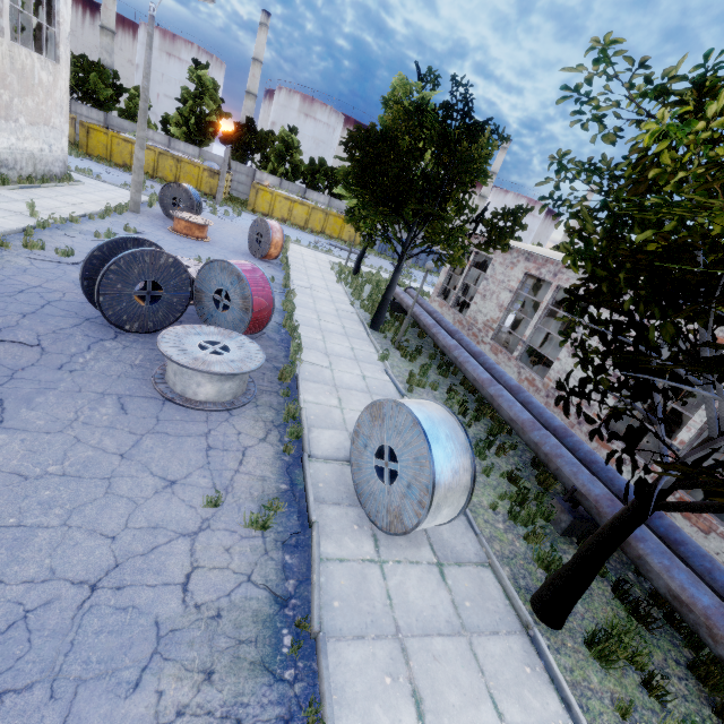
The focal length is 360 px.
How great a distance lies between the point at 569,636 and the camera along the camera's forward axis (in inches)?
209

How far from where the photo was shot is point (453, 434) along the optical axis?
5.37 m

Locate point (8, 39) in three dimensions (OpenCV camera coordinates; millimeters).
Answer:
(-14076, -12860, 14414)

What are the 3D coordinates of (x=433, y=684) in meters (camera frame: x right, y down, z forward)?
(0.82, 3.68, 4.12)

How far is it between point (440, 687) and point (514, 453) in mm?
6629

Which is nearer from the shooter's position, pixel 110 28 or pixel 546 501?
pixel 546 501

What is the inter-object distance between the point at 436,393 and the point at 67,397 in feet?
30.1

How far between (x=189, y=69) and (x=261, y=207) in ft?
53.9

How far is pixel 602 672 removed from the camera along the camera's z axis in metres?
4.99

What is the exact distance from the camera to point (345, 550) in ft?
17.5

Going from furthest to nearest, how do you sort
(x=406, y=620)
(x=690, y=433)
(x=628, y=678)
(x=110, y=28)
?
(x=110, y=28) → (x=690, y=433) → (x=628, y=678) → (x=406, y=620)

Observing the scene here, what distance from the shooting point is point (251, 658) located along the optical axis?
3.78 m

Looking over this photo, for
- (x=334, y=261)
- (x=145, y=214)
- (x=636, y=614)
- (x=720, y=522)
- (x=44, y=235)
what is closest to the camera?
(x=636, y=614)

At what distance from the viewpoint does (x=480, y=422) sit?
1077 centimetres

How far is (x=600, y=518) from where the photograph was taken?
661cm

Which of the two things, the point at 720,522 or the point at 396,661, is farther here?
the point at 720,522

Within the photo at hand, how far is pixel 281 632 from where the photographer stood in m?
4.09

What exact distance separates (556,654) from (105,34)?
3250 inches

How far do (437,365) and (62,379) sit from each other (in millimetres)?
11138

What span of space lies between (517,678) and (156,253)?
9.76 meters

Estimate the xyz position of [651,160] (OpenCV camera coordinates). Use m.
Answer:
(3.00, -2.09, 3.75)

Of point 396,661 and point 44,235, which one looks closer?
point 396,661

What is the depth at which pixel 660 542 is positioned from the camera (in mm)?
5949
